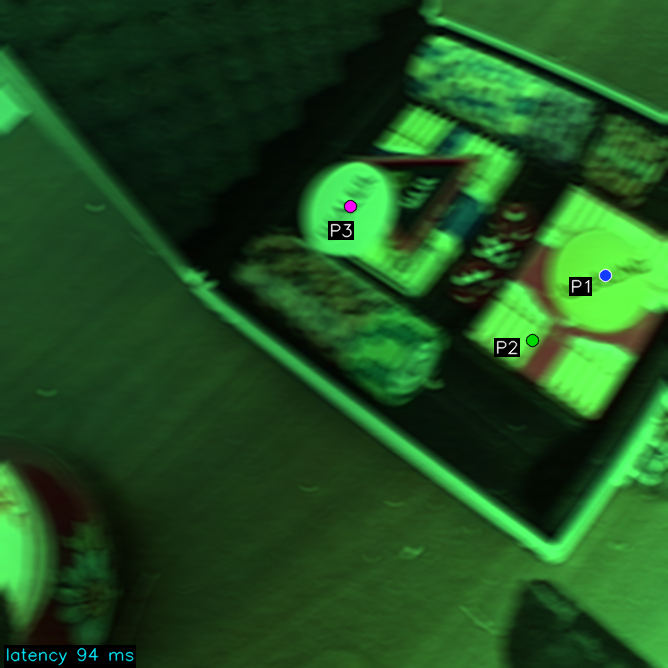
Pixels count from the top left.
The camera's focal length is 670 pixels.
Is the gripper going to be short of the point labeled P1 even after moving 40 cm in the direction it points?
No.
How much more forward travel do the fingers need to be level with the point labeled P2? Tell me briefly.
16.8 cm forward.
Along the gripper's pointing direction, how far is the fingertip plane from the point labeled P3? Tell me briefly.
The point labeled P3: 23.4 cm.
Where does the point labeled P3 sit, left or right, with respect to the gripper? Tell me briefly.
Should be right.
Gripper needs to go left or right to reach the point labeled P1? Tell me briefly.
The answer is right.
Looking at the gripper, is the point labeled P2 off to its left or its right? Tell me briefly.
Right, I think.
